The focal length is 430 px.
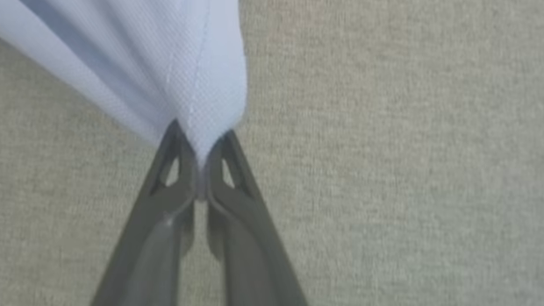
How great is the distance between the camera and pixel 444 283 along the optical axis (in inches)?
7.40

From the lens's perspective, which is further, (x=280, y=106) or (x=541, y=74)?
(x=541, y=74)

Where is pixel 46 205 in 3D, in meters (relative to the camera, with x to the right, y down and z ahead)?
(-0.087, 0.022, 0.161)

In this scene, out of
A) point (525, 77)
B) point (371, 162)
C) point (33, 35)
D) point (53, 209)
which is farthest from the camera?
point (525, 77)

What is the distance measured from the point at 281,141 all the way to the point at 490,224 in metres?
0.088

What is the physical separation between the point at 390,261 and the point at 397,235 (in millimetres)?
10

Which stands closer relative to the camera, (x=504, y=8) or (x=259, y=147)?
(x=259, y=147)

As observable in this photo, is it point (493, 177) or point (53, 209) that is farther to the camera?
point (493, 177)

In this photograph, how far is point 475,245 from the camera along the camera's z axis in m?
0.192

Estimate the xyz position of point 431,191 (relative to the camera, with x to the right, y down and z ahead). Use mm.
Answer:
(62, 14, 190)

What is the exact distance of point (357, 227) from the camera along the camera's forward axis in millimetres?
183

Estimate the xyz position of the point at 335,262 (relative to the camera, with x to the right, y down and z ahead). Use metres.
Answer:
(0.023, 0.041, 0.180)

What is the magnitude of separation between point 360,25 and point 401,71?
2.6cm

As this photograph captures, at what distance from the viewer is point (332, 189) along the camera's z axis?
0.182m

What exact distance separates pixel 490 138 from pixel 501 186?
0.064ft

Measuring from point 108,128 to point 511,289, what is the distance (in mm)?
168

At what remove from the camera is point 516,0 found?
0.214m

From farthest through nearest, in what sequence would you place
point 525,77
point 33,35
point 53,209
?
point 525,77, point 53,209, point 33,35

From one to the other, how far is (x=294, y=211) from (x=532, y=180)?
0.325 feet

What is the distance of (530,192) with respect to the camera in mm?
199

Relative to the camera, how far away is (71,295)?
16.1cm

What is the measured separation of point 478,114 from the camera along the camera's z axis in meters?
0.199

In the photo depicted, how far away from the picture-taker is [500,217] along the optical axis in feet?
0.639
